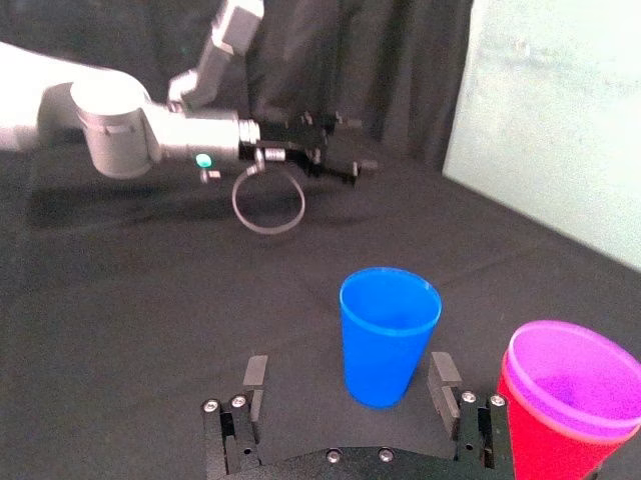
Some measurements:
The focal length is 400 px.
In the real world, the longest dimension of the blue cup at (x=390, y=335) is about 9.7 cm.
The width of the blue cup at (x=390, y=335) is 5.5 cm.
Looking at the purple cup at (x=571, y=378) and the red cup at (x=541, y=448), the one further back is the purple cup.
The distance from the camera to the blue cup at (x=390, y=335) comes out to 22.4 cm.
